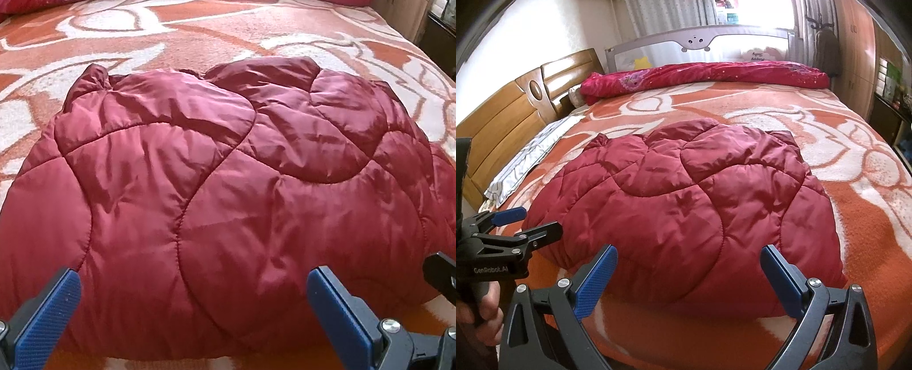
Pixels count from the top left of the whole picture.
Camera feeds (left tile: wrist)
| sensor-to-red padded coat located at (x=228, y=189) distance | 182 mm |
| farther one between the spot at pixel (x=154, y=11) and the spot at pixel (x=341, y=158) | the spot at pixel (x=154, y=11) |
| depth to the spot at pixel (x=95, y=272) | 140 mm |
| nearest pick (the spot at pixel (x=189, y=185), the spot at pixel (x=266, y=84)) | the spot at pixel (x=189, y=185) |
| depth at the spot at pixel (x=333, y=107) | 258 mm |
| the spot at pixel (x=289, y=136) to the red padded coat located at (x=228, y=189) dist | 75 mm |
| the spot at pixel (x=289, y=136) camera range | 217 mm |
| Euclidean the spot at pixel (x=154, y=11)–the spot at pixel (x=333, y=107) | 651 mm |
